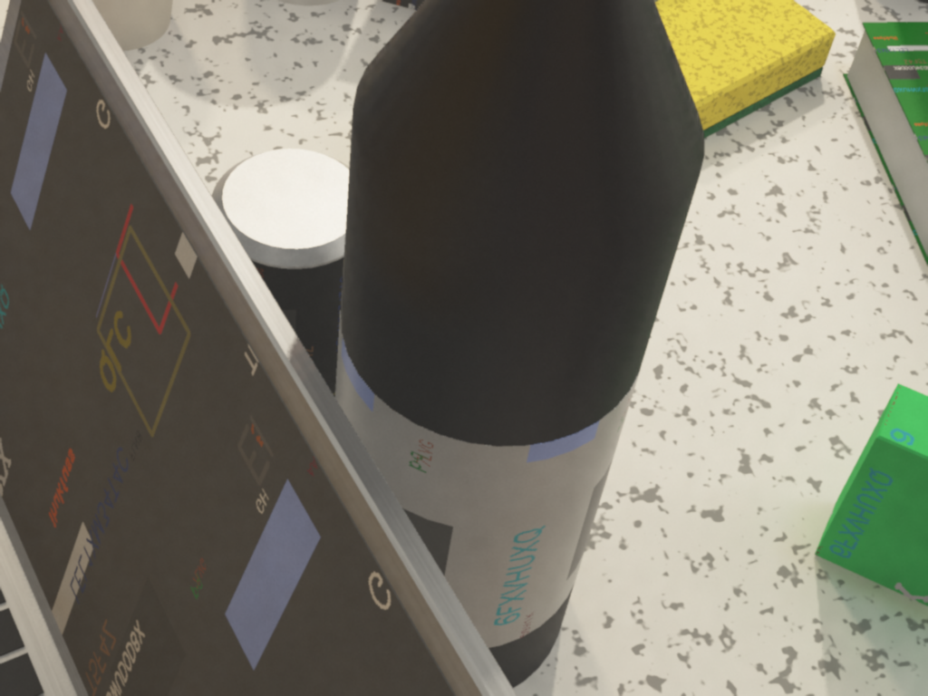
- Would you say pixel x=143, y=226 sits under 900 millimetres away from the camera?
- yes
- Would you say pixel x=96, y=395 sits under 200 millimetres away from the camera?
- no
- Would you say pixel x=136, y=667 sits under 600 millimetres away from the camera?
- yes
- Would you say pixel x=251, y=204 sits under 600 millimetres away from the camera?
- yes
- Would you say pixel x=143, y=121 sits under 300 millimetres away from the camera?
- no
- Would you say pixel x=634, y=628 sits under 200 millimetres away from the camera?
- no
